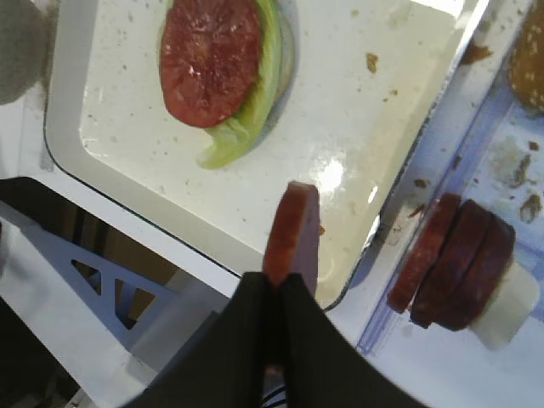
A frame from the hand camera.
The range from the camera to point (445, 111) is 22.5 cm.
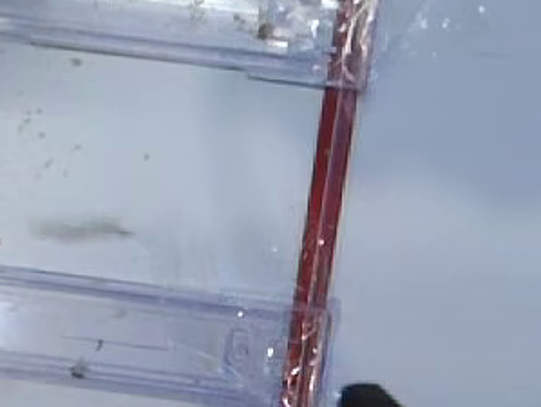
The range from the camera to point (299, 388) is 28.7 cm.
